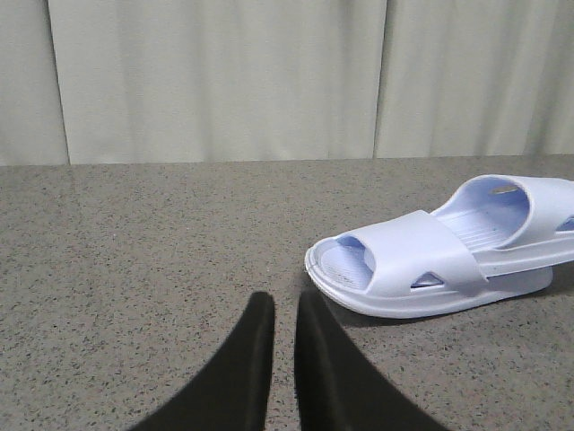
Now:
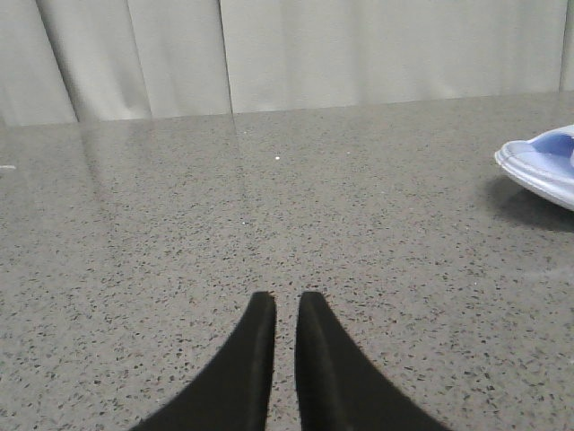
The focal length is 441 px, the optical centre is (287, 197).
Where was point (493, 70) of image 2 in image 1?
[321, 138]
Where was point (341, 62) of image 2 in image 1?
[186, 122]
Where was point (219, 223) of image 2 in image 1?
[43, 331]
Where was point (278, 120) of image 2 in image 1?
[120, 179]
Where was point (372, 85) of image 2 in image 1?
[217, 144]
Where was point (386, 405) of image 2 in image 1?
on the gripper
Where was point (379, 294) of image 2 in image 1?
hidden
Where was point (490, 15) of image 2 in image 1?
[318, 93]
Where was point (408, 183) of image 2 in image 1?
[238, 270]
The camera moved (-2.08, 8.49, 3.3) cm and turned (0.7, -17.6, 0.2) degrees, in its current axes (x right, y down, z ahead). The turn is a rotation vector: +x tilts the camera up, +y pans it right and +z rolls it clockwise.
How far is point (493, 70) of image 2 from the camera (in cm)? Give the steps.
In image 1: (321, 138)
Lens distortion: small
Corrected for the turn = (321, 138) rotated by (-0.7, 17.6, -0.2) degrees = (465, 139)
Disparity in y = 139 − 70 = 69 px
Pixels from centre = 139 − 197 = -58 px
Depth = (focal length × move down − pixels from centre × move ahead) ÷ disparity = (441 × 8.49 − (-58) × 3.3) ÷ 69 = (3744.09 − (-191.4)) ÷ 69 = 3935.49 ÷ 69 = 57.0 cm
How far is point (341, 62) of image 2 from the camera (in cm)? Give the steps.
In image 1: (186, 122)
Lens distortion: small
Corrected for the turn = (186, 122) rotated by (-0.7, 17.6, -0.2) degrees = (323, 129)
Disparity in y = 129 − 62 = 67 px
Pixels from centre = 129 − 197 = -68 px
Depth = (focal length × move down − pixels from centre × move ahead) ÷ disparity = (441 × 8.49 − (-68) × 3.3) ÷ 67 = (3744.09 − (-224.4)) ÷ 67 = 3968.49 ÷ 67 = 59.2 cm
